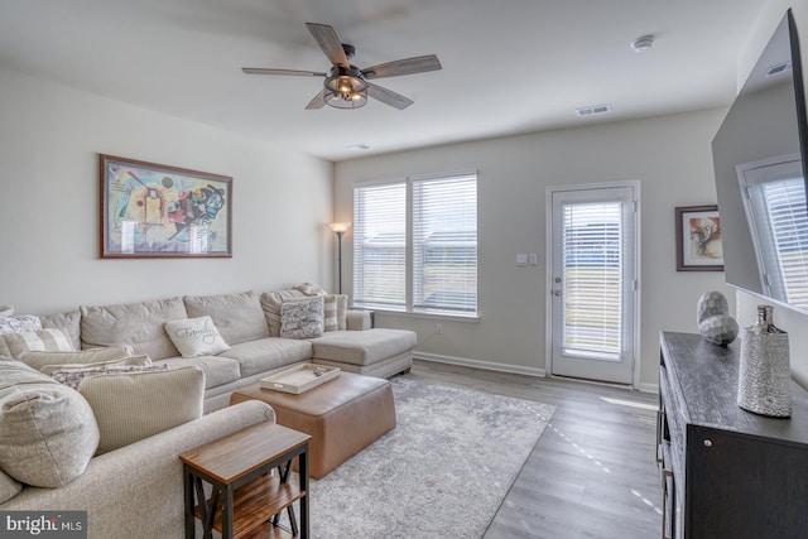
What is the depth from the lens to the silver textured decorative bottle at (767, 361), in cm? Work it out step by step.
Edge pixels: (764, 304), (764, 416)
True size parallel to the image plane ≈ 33.5 cm
Size in the image = 416 − 304 = 112 px
Focal length ≈ 390 px
Depth = focal length × true size / size in the image = 390 × 33.5 / 112 = 116.7 cm
